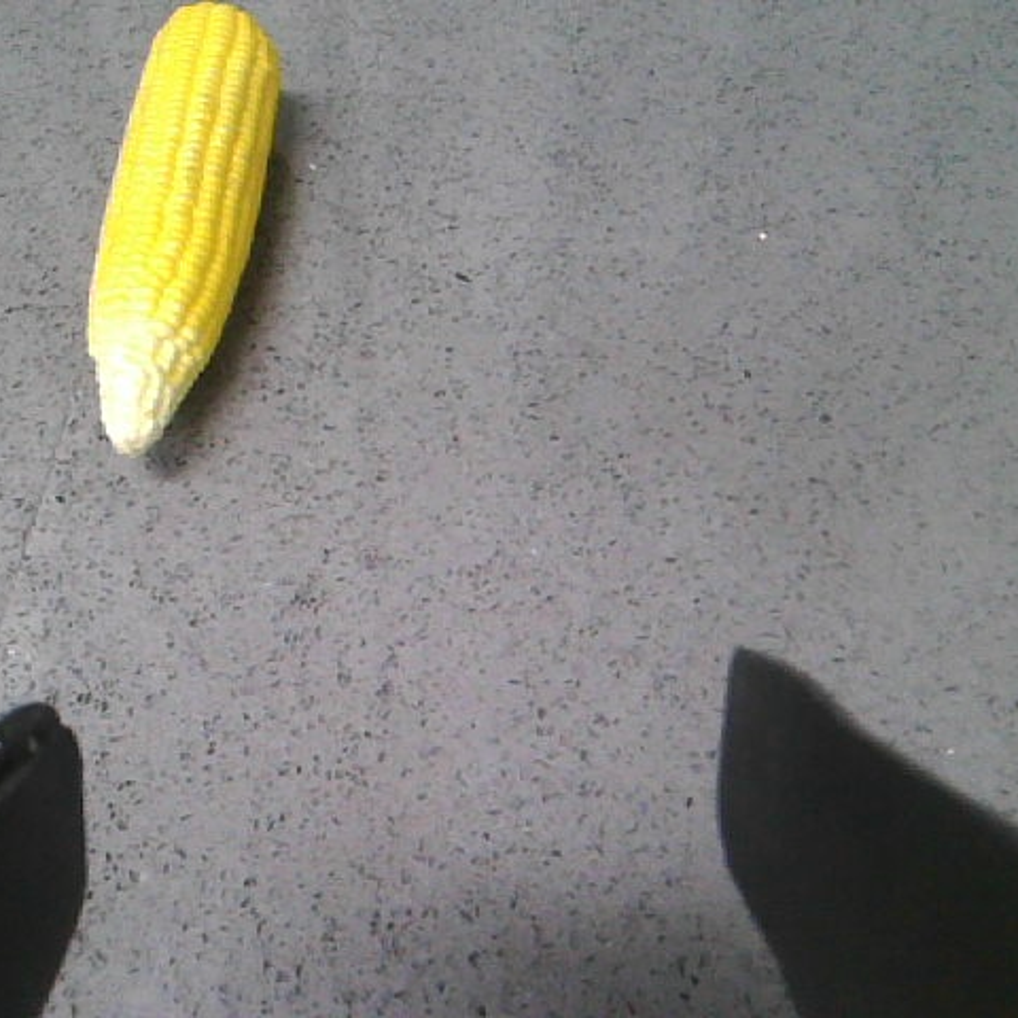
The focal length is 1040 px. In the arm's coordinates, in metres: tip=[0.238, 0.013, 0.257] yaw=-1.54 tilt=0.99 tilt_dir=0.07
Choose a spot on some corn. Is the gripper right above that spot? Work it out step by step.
Corn: at (185, 200)
Going straight down, the gripper lands at: (452, 1015)
Gap right in the image ~ -0.071 m
Gap up in the image ~ 0.219 m
Image right, in the arm's axes = (cos(yaw), sin(yaw)) = (cos(-1.54), sin(-1.54)) = (0.031, -1.000)
Image up, in the arm's axes = (-sin(yaw), cos(yaw)) = (1.000, 0.031)
Move = gap right * image right + gap up * image up = -0.071 * (0.031, -1.000) + 0.219 * (1.000, 0.031) = (0.217, 0.078) m
New position = tip + move = (0.238, 0.013) + (0.217, 0.078) = (0.455, 0.091) m
Distance to move = sqrt(0.217**2 + 0.078**2) = 0.231 m
Lined up (within 0.02 m)? 0.231 >= 0.02, so no
